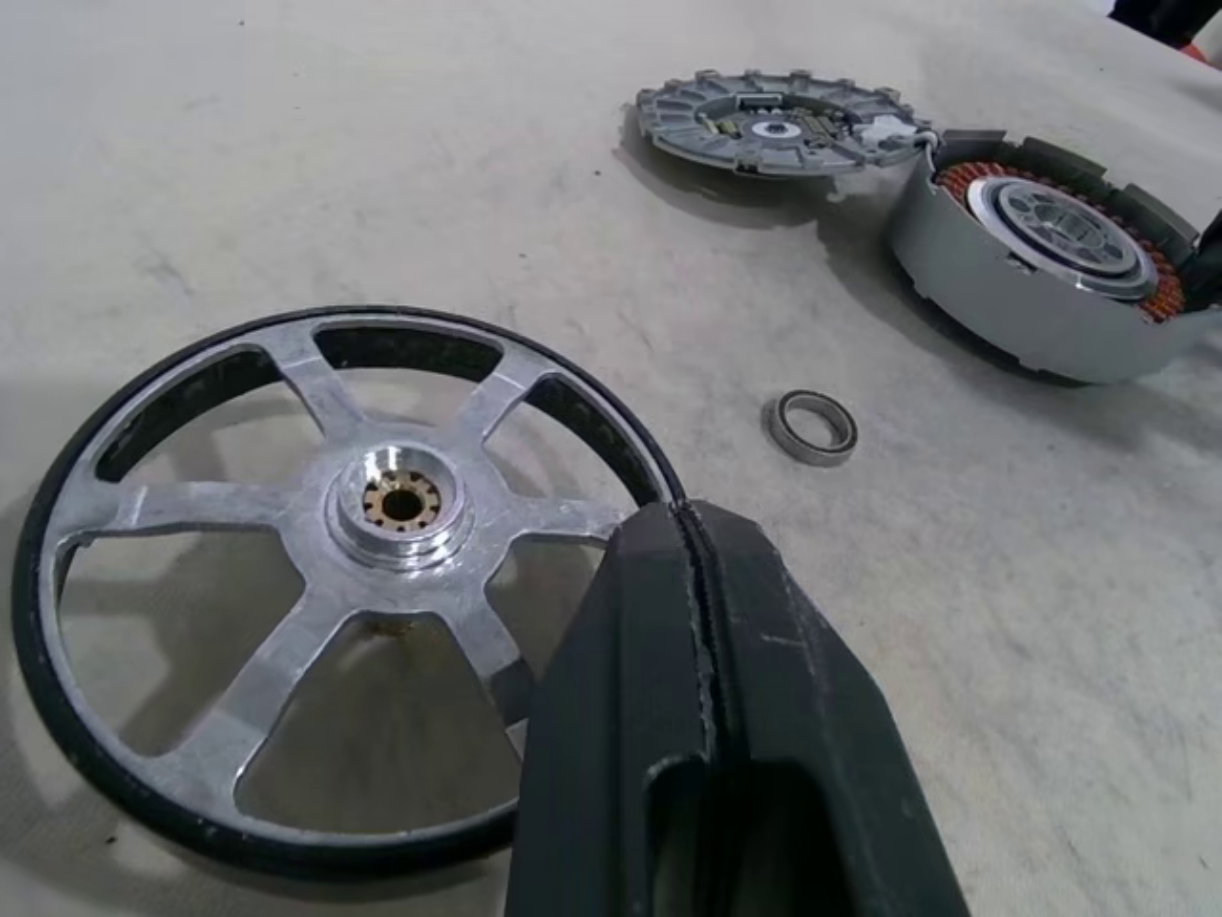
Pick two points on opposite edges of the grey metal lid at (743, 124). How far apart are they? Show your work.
Physical span ≈ 9.1 cm
Edge pixels: (640, 124), (928, 124)
Span in the image = 928 − 640 = 288 px
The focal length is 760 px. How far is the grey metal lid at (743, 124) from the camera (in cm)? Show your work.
Depth = focal length × physical span ÷ span in the image = 760 × 9.1 ÷ 288 = 24.0 cm
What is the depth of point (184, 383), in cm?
10.2
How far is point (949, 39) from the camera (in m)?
0.39
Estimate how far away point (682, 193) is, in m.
0.22
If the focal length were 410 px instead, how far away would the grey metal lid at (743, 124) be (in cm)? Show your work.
Depth = focal length × physical span ÷ span in the image = 410 × 9.1 ÷ 288 = 13.0 cm
